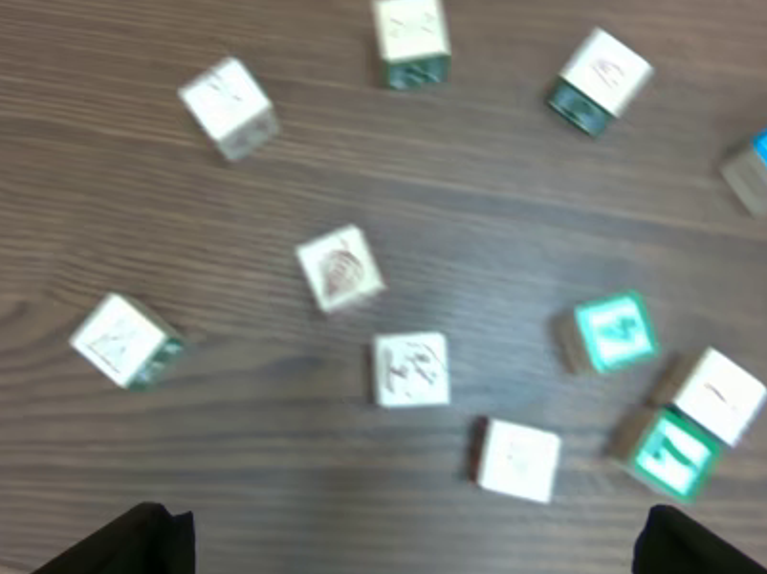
**Is the strip of image to the left of the teal-lettered cube at (668, 452) narrower than the strip to its right?
Options: no | yes**
no

**To drag a selection box from the center of the teal-lettered cube at (668, 452) to the center of the small white-sided wooden cube at (226, 100) in top-origin pixel coordinates, would the y displacement be negative or positive?
Options: negative | positive**
negative

**Filling the blank in 'the small white-sided wooden cube at (226, 100) is to the ___ of the teal-lettered cube at (668, 452)', which word makes it false, left or right?
Options: right | left**
right

